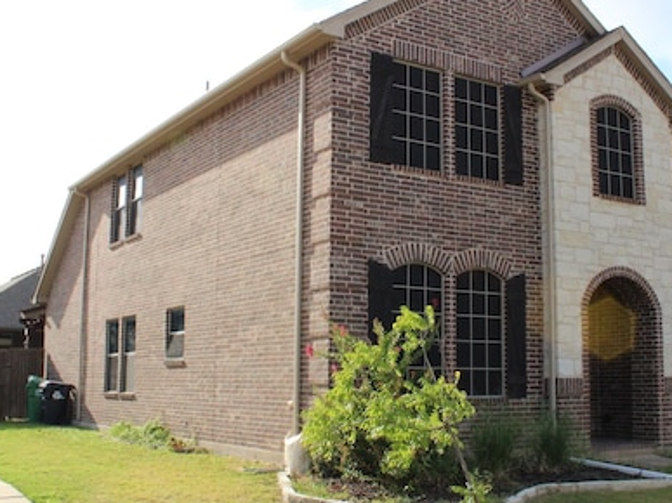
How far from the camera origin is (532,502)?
32.5ft

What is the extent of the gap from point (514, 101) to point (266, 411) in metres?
6.09

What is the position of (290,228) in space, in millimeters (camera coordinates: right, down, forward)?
(-655, -345, 13015)

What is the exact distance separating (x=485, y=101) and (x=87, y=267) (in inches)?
475

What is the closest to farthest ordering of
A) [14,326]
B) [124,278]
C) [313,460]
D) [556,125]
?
[313,460]
[556,125]
[124,278]
[14,326]

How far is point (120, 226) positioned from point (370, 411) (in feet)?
41.3

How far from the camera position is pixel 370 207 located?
40.0 ft

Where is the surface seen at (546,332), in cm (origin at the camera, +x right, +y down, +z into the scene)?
(317, 122, 1321)

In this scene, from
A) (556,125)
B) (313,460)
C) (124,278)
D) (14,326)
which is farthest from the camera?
(14,326)

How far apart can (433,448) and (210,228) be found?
22.7ft

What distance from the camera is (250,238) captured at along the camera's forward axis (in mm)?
14240

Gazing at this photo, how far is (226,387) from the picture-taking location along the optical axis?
47.5 ft

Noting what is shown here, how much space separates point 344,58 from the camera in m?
12.3

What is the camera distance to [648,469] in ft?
39.9

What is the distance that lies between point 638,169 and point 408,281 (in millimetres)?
4925

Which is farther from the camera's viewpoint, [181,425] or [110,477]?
[181,425]

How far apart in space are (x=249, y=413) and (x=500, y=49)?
6918 millimetres

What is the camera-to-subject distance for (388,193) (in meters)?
12.4

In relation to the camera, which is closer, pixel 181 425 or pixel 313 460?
pixel 313 460

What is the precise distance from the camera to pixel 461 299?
42.1ft

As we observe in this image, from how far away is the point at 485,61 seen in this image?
44.6 feet

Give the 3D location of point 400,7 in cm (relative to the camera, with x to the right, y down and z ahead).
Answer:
(94, -358, 1289)

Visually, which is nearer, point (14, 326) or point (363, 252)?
point (363, 252)
